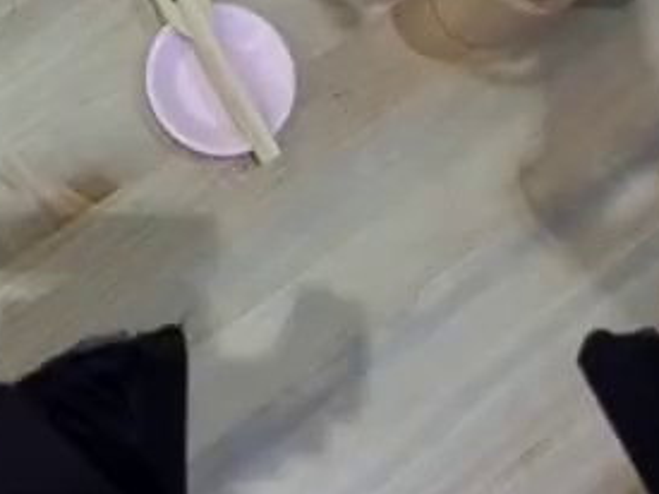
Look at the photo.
Determine whether the surface at (x=497, y=85) is located at a distance greater than 10 in from the camera. (Y/N)
=> Y
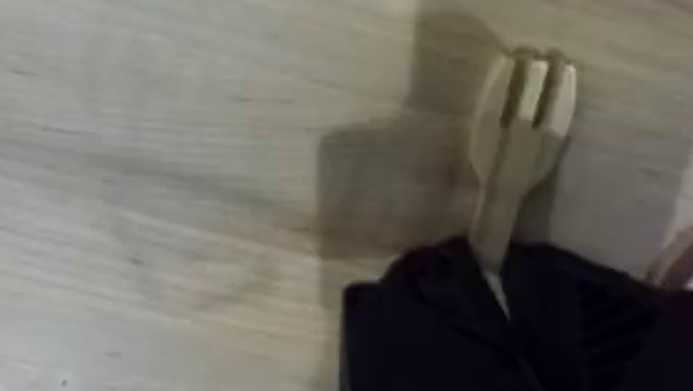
Determine whether the surface at (x=517, y=193) is located at a distance greater than 20 in from the camera. (Y/N)
=> N
